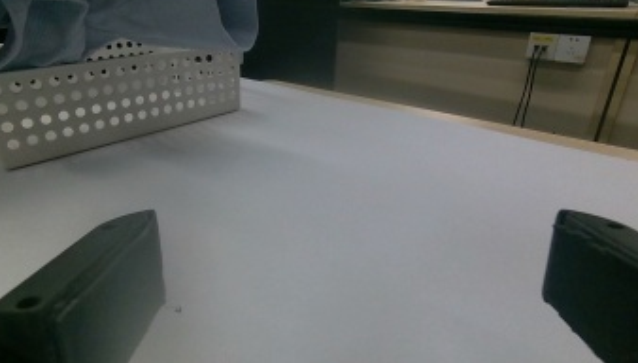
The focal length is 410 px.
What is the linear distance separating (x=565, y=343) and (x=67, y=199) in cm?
33.9

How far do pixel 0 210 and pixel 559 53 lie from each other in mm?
1441

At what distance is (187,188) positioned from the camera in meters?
0.33

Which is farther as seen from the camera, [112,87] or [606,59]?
[606,59]

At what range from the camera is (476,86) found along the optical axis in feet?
4.86

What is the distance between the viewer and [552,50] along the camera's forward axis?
1.28 metres

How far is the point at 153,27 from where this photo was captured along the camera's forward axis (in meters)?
0.34

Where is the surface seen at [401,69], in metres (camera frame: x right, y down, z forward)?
(0.327, -0.447, 1.656)

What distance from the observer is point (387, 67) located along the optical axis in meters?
1.69

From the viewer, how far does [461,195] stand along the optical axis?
12.41 inches

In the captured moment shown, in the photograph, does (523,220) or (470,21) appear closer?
(523,220)

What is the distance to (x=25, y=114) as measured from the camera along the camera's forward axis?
0.35 metres

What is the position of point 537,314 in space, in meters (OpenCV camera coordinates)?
(0.109, 0.067, 0.202)

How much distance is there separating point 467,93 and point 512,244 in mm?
1373

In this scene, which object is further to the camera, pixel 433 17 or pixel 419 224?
pixel 433 17

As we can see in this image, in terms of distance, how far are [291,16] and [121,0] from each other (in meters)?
0.78

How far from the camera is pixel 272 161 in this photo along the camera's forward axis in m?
0.38

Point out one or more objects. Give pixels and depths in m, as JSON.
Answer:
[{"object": "garment", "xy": [104, 8], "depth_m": 0.331}, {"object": "basket", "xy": [97, 101], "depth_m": 0.395}]
